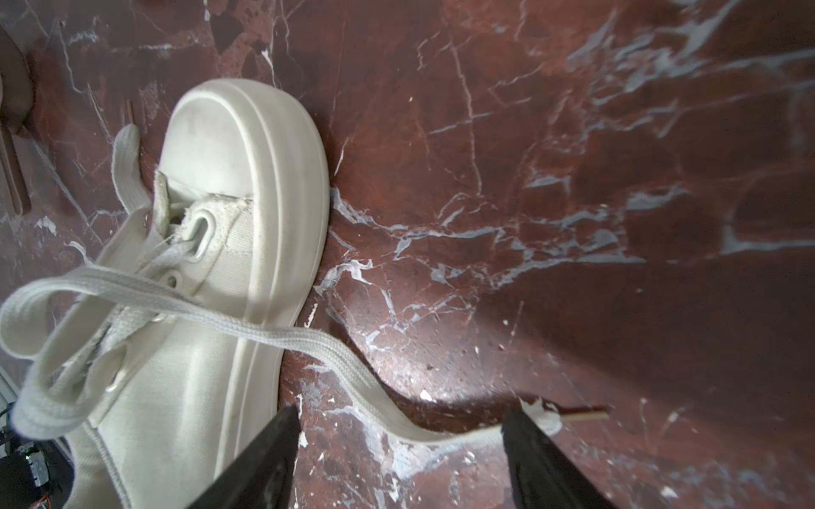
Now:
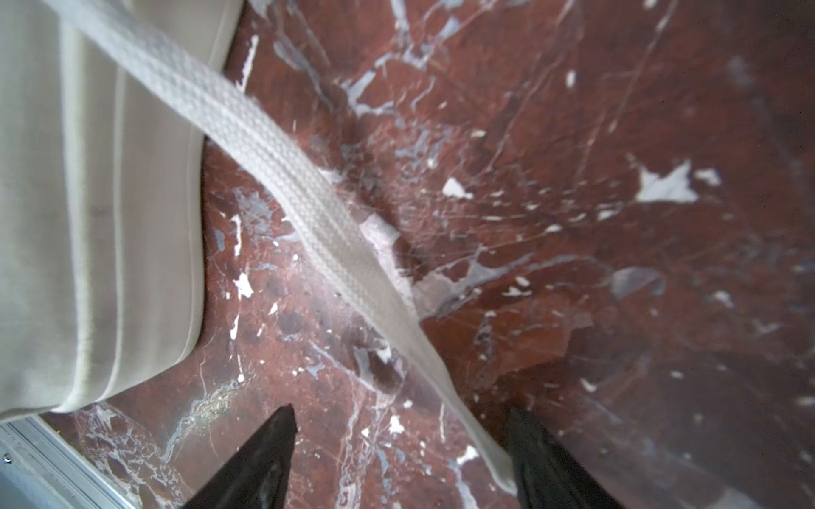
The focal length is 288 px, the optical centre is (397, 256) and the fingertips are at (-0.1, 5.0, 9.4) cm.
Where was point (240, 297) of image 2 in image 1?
[299, 446]
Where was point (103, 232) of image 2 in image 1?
[234, 426]
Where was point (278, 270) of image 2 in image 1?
[324, 431]
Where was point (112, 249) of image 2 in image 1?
[236, 433]
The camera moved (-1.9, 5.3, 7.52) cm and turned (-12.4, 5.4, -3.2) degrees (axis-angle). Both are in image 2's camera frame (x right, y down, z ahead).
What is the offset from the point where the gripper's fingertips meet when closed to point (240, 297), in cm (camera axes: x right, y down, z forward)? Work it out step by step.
Match in image 1: (299, 446)
Lens distortion: small, but non-square pixels can throw off triangulation
Depth by eye ≈ 12.5 cm
Right of the camera = (x - centre x) * depth / focal length = (240 - 397) * 12.5 / 288 = -6.8 cm
Down from the camera = (y - centre y) * depth / focal length = (297 - 256) * 12.5 / 288 = 1.8 cm
Offset = (right, down, depth) - fingertips = (-6.8, 1.8, 12.5) - (-0.1, 5.0, 9.4) = (-6.7, -3.2, 3.1) cm
If I closed now, would that point be between the fingertips? no
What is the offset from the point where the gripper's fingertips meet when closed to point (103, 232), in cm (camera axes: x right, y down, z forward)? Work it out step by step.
Match in image 1: (234, 426)
Lens distortion: small, but non-square pixels can throw off triangulation
Depth by eye ≈ 8.6 cm
Right of the camera = (x - centre x) * depth / focal length = (103 - 397) * 8.6 / 288 = -8.8 cm
Down from the camera = (y - centre y) * depth / focal length = (232 - 256) * 8.6 / 288 = -0.7 cm
Offset = (right, down, depth) - fingertips = (-8.8, -0.7, 8.6) - (-0.1, 5.0, 9.4) = (-8.7, -5.7, -0.8) cm
If I closed now, would that point be between the fingertips? no
